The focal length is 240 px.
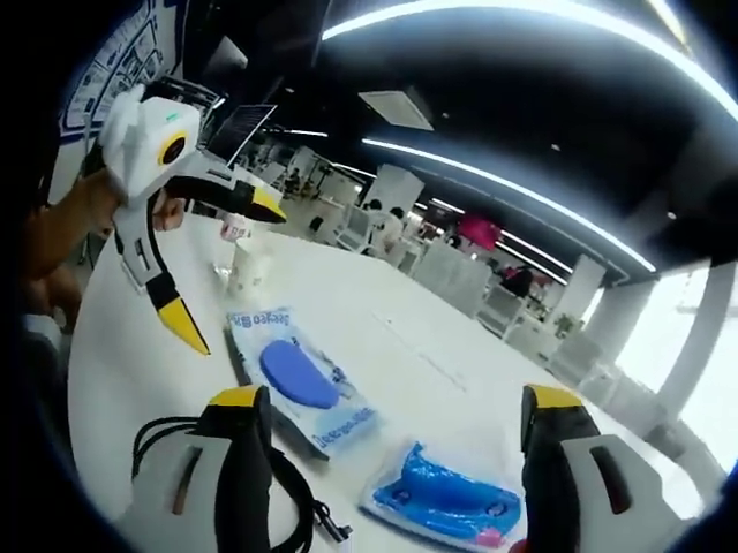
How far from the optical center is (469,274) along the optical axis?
1.574m

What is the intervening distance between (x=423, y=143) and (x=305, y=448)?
478.7cm

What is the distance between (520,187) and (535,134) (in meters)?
1.410

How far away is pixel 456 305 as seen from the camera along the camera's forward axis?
157.5 centimetres

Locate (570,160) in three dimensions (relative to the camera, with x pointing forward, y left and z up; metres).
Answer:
(2.199, -2.196, 1.502)

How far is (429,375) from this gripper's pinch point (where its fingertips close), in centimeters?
32.7

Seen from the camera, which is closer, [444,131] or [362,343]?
[362,343]

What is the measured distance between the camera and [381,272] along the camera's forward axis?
1.008 meters

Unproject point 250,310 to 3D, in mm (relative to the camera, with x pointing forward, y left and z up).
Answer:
(330, 221, -46)

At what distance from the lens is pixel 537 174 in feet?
9.797

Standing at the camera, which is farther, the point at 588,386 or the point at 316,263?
the point at 588,386

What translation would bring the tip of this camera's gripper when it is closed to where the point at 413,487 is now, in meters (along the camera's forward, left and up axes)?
(0.018, -0.004, -0.113)

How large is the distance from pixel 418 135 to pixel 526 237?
3.253m

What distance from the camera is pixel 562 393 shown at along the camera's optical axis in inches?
3.45

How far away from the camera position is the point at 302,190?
504.6 centimetres

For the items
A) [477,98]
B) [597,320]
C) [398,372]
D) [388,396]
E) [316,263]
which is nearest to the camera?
[388,396]

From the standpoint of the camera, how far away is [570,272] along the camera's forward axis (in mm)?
4655

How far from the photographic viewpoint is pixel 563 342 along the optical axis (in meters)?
2.063

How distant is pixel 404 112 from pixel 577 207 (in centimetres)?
311.3

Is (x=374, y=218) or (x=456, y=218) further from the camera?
(x=456, y=218)

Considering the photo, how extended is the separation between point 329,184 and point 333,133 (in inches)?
50.63

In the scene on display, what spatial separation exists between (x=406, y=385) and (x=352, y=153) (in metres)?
5.799

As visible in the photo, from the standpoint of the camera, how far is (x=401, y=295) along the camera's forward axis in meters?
0.829

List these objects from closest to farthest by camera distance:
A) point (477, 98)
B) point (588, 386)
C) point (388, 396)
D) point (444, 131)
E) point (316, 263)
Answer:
point (388, 396), point (316, 263), point (588, 386), point (477, 98), point (444, 131)

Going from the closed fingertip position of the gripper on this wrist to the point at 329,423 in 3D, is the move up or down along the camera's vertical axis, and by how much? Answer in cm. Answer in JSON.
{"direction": "down", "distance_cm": 8.5}

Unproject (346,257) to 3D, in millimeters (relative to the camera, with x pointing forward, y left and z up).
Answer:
(941, 185, 91)

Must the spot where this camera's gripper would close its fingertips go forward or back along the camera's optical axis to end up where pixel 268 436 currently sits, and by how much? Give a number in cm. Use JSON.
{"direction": "back", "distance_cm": 5.3}
